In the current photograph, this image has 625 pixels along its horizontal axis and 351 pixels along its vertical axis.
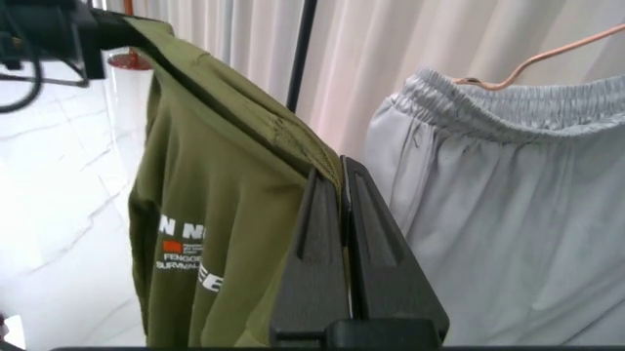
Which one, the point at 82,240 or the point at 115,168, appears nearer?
the point at 82,240

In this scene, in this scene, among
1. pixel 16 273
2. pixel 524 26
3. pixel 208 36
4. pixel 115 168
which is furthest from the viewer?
pixel 208 36

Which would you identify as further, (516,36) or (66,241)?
(66,241)

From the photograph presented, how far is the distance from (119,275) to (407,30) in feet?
4.280

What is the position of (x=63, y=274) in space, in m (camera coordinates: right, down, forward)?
(-0.812, 0.323, 1.031)

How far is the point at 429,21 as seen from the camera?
40.72 inches

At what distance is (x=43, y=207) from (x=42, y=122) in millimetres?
772

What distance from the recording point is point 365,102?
4.247ft

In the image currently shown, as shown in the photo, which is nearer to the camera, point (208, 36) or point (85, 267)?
point (85, 267)

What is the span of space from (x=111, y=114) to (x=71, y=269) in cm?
121.0

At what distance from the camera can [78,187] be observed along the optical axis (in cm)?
138.2

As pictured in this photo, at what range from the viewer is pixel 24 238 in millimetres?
1112

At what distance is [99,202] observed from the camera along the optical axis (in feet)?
4.383

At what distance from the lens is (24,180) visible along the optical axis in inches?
52.89

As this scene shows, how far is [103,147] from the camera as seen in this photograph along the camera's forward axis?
165.4 cm

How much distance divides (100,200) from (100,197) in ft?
0.077

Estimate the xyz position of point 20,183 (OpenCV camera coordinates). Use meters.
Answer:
(-1.227, 0.031, 1.322)

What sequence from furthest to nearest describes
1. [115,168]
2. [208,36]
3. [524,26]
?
[208,36], [115,168], [524,26]

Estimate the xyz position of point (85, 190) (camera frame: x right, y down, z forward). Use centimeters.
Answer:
(-98.5, 6.2, 137.3)

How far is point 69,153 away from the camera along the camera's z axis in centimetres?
156.2

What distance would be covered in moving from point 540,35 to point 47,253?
167.1cm

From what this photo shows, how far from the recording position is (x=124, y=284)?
1.051m

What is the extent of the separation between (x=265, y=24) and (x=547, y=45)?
120.2 centimetres
